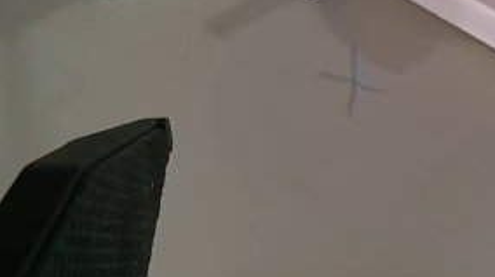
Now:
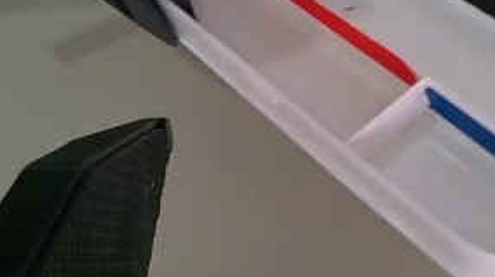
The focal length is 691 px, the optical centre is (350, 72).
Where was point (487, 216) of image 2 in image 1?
out of view
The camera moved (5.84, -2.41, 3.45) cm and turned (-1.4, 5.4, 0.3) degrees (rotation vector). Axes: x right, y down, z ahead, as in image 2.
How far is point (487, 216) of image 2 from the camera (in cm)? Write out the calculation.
Match in image 1: out of view, so can't triangulate
Depth by eye ≈ 21.8 cm
